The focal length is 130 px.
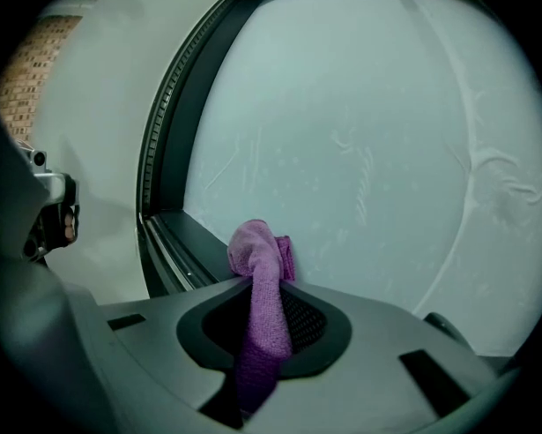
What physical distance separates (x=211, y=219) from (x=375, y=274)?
22.2 cm

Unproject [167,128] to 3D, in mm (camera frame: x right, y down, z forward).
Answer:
(-185, -155, 173)

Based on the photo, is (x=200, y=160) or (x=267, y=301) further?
(x=200, y=160)

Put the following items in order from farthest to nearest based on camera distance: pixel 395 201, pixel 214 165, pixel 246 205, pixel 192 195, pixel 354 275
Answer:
pixel 192 195 > pixel 214 165 > pixel 246 205 > pixel 354 275 > pixel 395 201

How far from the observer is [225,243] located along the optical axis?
191 millimetres

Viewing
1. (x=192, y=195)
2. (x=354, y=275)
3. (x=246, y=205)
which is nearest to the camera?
(x=354, y=275)

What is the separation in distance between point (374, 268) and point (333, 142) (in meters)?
0.118

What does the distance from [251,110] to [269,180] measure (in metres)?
0.105

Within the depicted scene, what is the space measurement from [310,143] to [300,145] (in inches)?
0.43

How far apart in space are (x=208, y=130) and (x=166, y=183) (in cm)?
12.8

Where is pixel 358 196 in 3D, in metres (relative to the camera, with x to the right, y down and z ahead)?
(0.073, -0.017, 0.098)

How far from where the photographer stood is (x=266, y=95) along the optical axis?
135 mm

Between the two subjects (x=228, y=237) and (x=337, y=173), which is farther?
(x=228, y=237)

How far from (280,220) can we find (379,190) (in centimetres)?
9.6

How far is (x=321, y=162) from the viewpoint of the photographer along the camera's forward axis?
0.112m

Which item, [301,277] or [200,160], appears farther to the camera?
[200,160]

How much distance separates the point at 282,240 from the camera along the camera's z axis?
5.10 inches

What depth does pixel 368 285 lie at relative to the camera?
3.81 inches

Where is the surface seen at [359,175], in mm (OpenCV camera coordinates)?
(74, -35, 96)

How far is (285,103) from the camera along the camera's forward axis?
4.86 inches

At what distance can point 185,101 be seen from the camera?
0.175m

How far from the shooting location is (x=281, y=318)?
81 millimetres

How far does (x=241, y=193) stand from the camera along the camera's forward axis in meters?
0.166
